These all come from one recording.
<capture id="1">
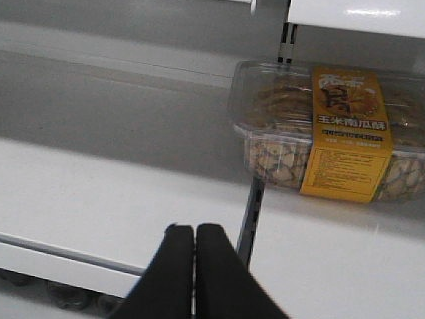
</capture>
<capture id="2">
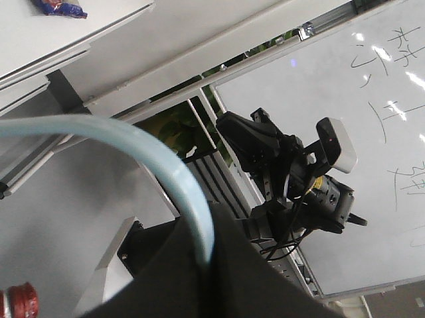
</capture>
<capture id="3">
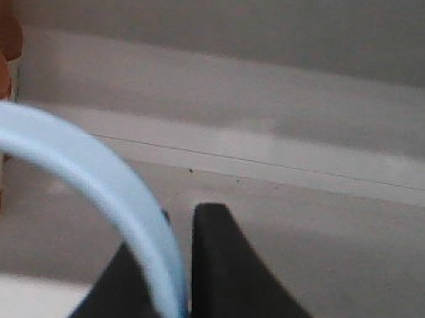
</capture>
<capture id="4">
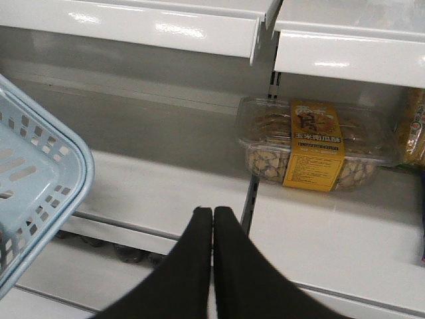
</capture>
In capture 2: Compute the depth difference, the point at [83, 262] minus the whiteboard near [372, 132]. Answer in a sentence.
From the camera, the point at [83, 262] is more distant than the whiteboard near [372, 132] by 30.4 centimeters.
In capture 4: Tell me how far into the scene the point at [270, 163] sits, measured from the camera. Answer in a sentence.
The point at [270, 163] appears at a camera distance of 50.3 centimeters.
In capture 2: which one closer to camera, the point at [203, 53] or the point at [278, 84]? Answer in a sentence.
Of the point at [203, 53] and the point at [278, 84], the shallower in depth is the point at [278, 84].
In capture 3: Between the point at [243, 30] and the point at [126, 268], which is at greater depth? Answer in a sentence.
Between the point at [126, 268] and the point at [243, 30], the one that lies farther from the camera is the point at [243, 30].
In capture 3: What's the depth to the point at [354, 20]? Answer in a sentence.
From the lens, the point at [354, 20] is about 56.5 centimeters away.
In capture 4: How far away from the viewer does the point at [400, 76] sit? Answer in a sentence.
Along the camera's viewing axis, the point at [400, 76] is 22.2 centimeters out.
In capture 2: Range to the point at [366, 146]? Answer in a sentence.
The camera sees the point at [366, 146] at a depth of 112.7 centimeters.
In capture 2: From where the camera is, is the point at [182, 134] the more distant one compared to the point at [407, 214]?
yes
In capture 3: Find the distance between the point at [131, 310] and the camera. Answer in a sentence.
In camera coordinates, the point at [131, 310] has a depth of 8.1 centimeters.
